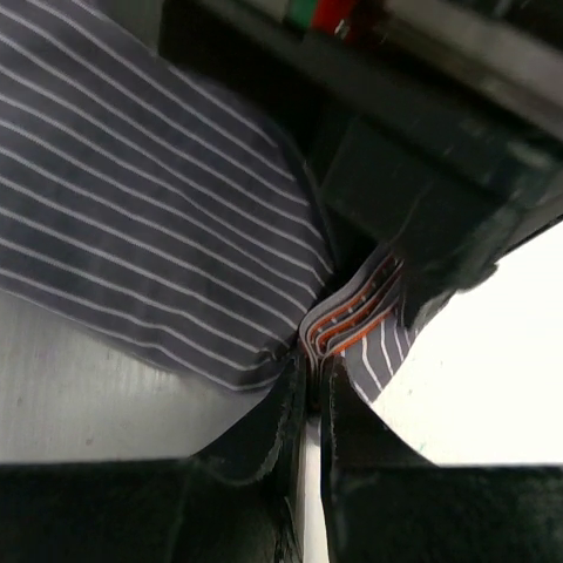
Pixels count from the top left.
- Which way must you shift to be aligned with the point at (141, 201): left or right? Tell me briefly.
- For the point at (141, 201), it's left.
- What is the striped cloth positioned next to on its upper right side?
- The striped cloth is next to a dark, blocky object.
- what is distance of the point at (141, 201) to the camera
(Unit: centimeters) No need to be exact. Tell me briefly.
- Estimated at 12 centimetres.
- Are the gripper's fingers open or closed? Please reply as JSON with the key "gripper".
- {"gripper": "closed"}
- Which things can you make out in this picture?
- I can see a dark grey fabric with pale stripes and some orange trim, a pair of black gripper fingers, a dark blocky object, and a pale surface behind them.
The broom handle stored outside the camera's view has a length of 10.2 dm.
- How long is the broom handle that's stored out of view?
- 10.2 dm
